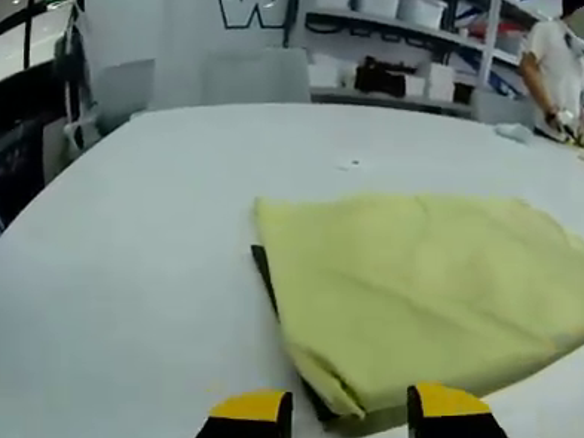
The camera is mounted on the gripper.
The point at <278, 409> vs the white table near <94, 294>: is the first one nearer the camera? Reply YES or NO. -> YES
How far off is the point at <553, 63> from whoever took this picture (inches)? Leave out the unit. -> 39.9
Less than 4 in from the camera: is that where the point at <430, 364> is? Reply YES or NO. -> NO
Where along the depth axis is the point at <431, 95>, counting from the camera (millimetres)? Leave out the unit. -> 2123
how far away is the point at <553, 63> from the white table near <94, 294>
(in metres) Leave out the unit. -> 1.819
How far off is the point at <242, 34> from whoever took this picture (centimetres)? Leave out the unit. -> 217.8
